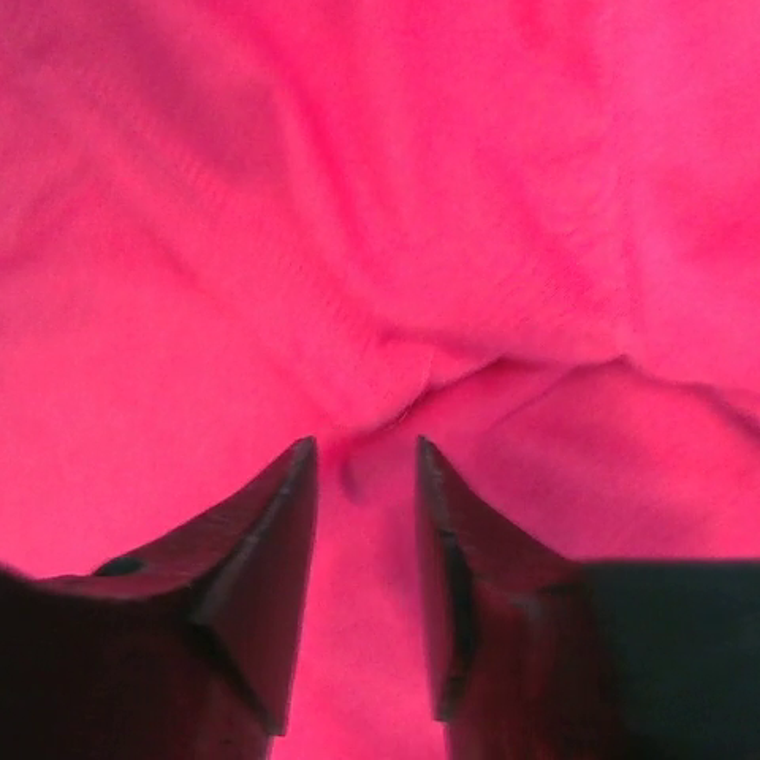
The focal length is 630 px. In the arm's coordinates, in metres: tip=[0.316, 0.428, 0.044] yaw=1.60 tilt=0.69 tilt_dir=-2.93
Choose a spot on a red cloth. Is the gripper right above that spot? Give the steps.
Red cloth: pixel (561, 238)
Where the gripper would land: (377, 432)
Error right in the image ≈ 0.045 m
Error up in the image ≈ 0.051 m
Image right, in the arm's axes = (cos(yaw), sin(yaw)) = (cos(1.60), sin(1.60)) = (-0.029, 1.000)
Image up, in the arm's axes = (-sin(yaw), cos(yaw)) = (-1.000, -0.029)
Move = error right × image right + error up × image up = 0.045 × (-0.029, 1.000) + 0.051 × (-1.000, -0.029) = (-0.052, 0.044) m
Target = tip + move = (0.316, 0.428) + (-0.052, 0.044) = (0.264, 0.472) m
Distance to move = √((-0.052)² + 0.044²) = 0.068 m
Lined up (within 0.02 m)? 0.068 ≥ 0.02, so no
